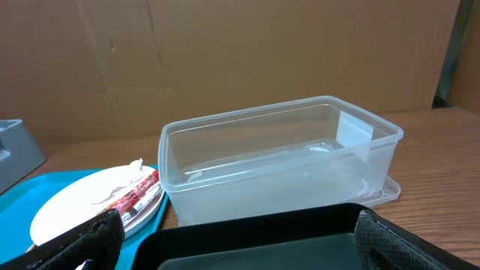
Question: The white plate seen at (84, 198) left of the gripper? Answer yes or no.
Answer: yes

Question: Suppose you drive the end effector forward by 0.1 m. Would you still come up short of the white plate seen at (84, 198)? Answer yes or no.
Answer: yes

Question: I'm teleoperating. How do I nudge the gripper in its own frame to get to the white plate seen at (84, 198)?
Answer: 0.257 m left, 0.193 m down and 0.247 m forward

